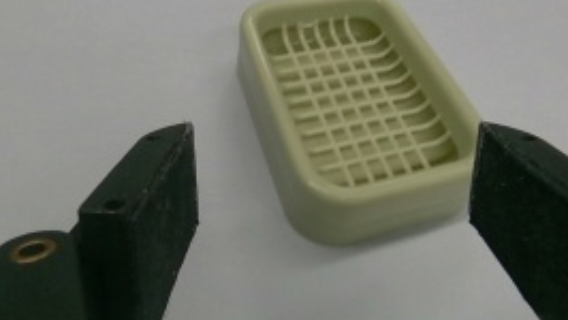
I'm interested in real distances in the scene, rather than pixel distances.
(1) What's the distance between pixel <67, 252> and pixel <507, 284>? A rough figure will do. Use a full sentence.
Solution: As the crow flies, pixel <67, 252> to pixel <507, 284> is 7 inches.
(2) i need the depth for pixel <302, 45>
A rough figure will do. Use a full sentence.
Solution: In camera coordinates, pixel <302, 45> has a depth of 9 inches.
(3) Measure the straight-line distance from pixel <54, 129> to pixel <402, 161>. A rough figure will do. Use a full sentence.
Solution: Pixel <54, 129> and pixel <402, 161> sit about 6 inches from each other.
